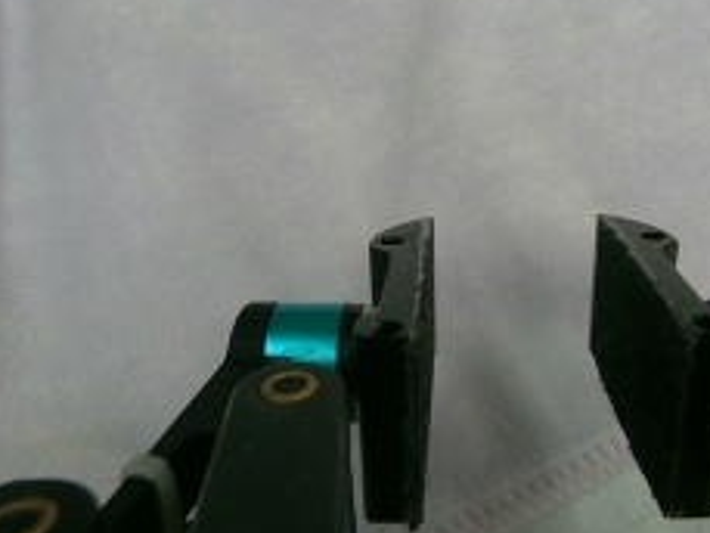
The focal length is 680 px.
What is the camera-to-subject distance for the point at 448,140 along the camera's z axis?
0.186 meters

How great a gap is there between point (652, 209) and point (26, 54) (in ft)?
0.622

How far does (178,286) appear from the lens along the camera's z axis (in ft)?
0.569

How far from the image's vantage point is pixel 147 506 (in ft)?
0.218

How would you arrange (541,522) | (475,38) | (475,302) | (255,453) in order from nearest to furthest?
1. (255,453)
2. (541,522)
3. (475,302)
4. (475,38)

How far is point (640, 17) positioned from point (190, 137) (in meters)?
0.142

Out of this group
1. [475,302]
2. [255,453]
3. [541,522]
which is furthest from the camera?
[475,302]

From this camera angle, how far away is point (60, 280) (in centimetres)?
17.8

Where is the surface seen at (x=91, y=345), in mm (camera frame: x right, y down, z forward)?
(-61, 19, 169)

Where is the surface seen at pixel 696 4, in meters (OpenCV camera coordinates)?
(0.109, -0.084, 0.200)

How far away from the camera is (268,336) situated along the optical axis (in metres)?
0.085

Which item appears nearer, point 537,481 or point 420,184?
point 537,481

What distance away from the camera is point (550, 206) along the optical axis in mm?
174

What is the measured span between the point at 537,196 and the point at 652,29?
7.4cm

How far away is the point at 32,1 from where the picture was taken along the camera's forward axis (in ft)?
0.742

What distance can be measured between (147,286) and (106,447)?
0.128ft

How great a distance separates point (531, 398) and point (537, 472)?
0.017m

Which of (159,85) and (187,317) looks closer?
(187,317)

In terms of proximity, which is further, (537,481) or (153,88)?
(153,88)

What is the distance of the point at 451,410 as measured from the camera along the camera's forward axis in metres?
0.156

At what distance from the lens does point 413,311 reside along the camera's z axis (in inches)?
3.15

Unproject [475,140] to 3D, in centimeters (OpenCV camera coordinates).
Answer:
(3.4, -3.5, 18.5)

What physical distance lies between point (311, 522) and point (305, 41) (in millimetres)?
177
